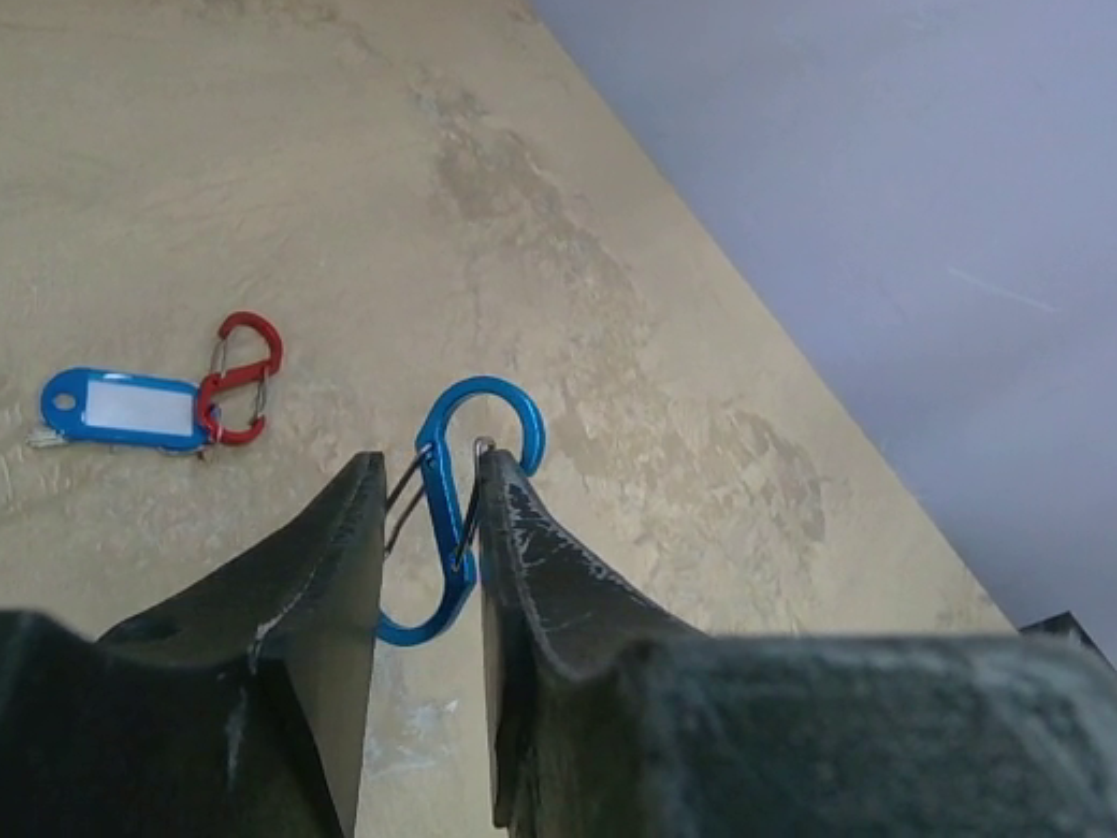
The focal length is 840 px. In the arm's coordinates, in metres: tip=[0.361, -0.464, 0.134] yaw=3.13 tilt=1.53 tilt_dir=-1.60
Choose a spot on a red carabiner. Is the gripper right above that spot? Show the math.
Red carabiner: at (241, 379)
Spot straight below the gripper: (210, 656)
Error right in the image ≈ -0.010 m, ignoring height (the point only appears right of the landing spot because of the viewpoint)
Error up in the image ≈ 0.083 m
Image right, in the arm's axes = (cos(yaw), sin(yaw)) = (cos(3.13), sin(3.13)) = (-1.000, 0.012)
Image up, in the arm's axes = (-sin(yaw), cos(yaw)) = (-0.012, -1.000)
Move = error right × image right + error up × image up = -0.010 × (-1.000, 0.012) + 0.083 × (-0.012, -1.000) = (0.009, -0.083) m
New position = tip + move = (0.361, -0.464) + (0.009, -0.083) = (0.370, -0.547) m
Length of the move = √(0.009² + (-0.083)²) = 0.083 m
Lined up (within 0.02 m)? 0.083 ≥ 0.02, so no
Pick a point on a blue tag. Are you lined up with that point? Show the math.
Blue tag: at (121, 409)
Spot straight below the gripper: (210, 656)
Error right in the image ≈ -0.042 m
Error up in the image ≈ 0.060 m
Image right, in the arm's axes = (cos(yaw), sin(yaw)) = (cos(3.13), sin(3.13)) = (-1.000, 0.012)
Image up, in the arm's axes = (-sin(yaw), cos(yaw)) = (-0.012, -1.000)
Move = error right × image right + error up × image up = -0.042 × (-1.000, 0.012) + 0.060 × (-0.012, -1.000) = (0.041, -0.061) m
New position = tip + move = (0.361, -0.464) + (0.041, -0.061) = (0.402, -0.525) m
Length of the move = √(0.041² + (-0.061)²) = 0.073 m
Lined up (within 0.02 m)? 0.073 ≥ 0.02, so no
